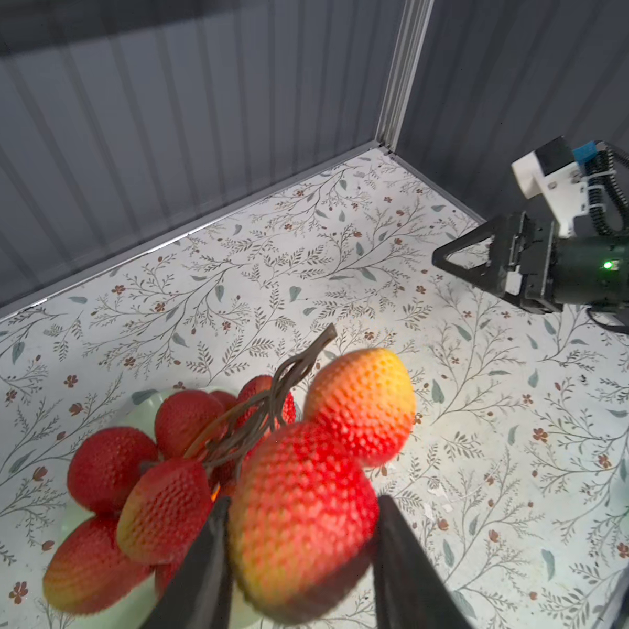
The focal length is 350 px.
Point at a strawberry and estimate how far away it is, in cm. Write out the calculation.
Position in the image: (303, 516)
Edge pixels: (244, 464), (351, 588)
Apparent span = √((351 - 244)² + (588 - 464)²) = 164 px
Real span ≈ 3.3 cm
Depth = focal length · real span / apparent span = 350 · 3.3 / 164 = 7.0 cm
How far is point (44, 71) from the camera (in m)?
0.403
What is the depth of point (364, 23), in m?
0.624
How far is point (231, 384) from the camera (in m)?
0.478
